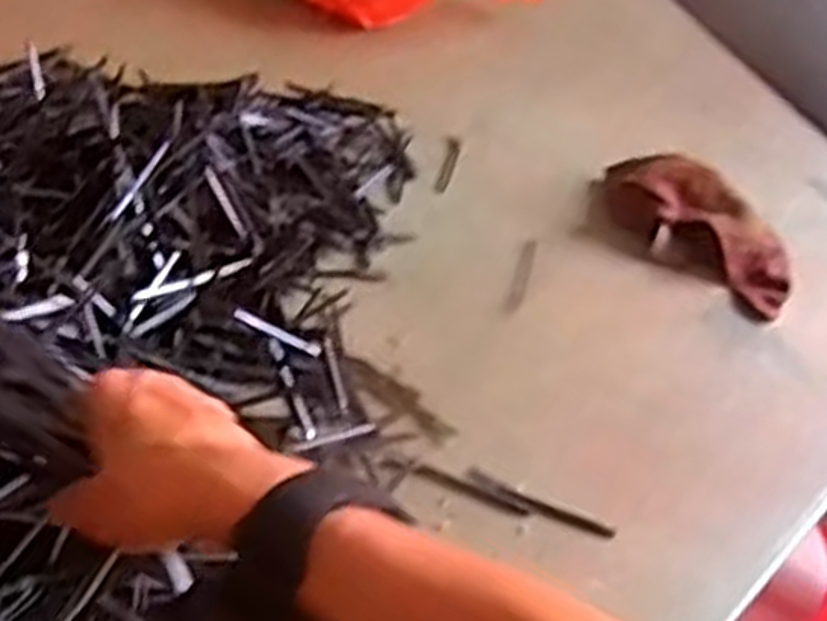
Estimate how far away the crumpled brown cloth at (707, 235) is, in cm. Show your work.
Edge pixels: (605, 169), (791, 295)
True span ≈ 17.3 cm
Apparent span = √((791 - 605)² + (295 - 169)²) = 225 px
Focal length ≈ 1160 px
Distance = focal length · true span / apparent span = 1160 · 17.3 / 225 = 89.2 cm
